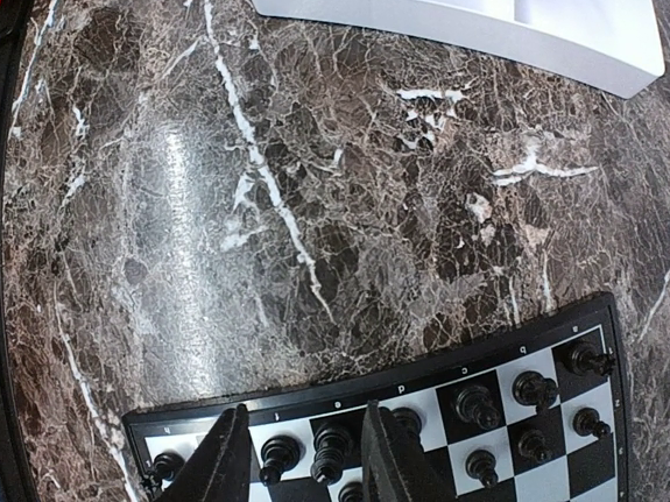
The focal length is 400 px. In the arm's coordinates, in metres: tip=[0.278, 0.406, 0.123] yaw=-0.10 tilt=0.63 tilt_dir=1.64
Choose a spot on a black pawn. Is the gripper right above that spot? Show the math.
Black pawn: pixel (281, 452)
Going straight down, the gripper lands at: (332, 359)
Error right in the picture ≈ -0.023 m
Error up in the picture ≈ -0.044 m
Picture right, in the arm's axes = (cos(yaw), sin(yaw)) = (cos(-0.10), sin(-0.10)) = (0.995, -0.100)
Picture up, in the arm's axes = (-sin(yaw), cos(yaw)) = (0.100, 0.995)
Move = error right × picture right + error up × picture up = -0.023 × (0.995, -0.100) + (-0.044) × (0.100, 0.995) = (-0.027, -0.041) m
Target = tip + move = (0.278, 0.406) + (-0.027, -0.041) = (0.251, 0.365) m
Length of the move = √((-0.027)² + (-0.041)²) = 0.049 m
Lined up (within 0.02 m)? 0.049 ≥ 0.02, so no
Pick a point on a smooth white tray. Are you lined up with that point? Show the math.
Smooth white tray: pixel (565, 9)
Going straight down, the gripper lands at: (332, 359)
Error right in the picture ≈ 0.167 m
Error up in the picture ≈ 0.214 m
Picture right, in the arm's axes = (cos(yaw), sin(yaw)) = (cos(-0.10), sin(-0.10)) = (0.995, -0.100)
Picture up, in the arm's axes = (-sin(yaw), cos(yaw)) = (0.100, 0.995)
Move = error right × picture right + error up × picture up = 0.167 × (0.995, -0.100) + 0.214 × (0.100, 0.995) = (0.188, 0.196) m
Target = tip + move = (0.278, 0.406) + (0.188, 0.196) = (0.466, 0.602) m
Length of the move = √(0.188² + 0.196²) = 0.272 m
Lined up (within 0.02 m)? 0.272 ≥ 0.02, so no
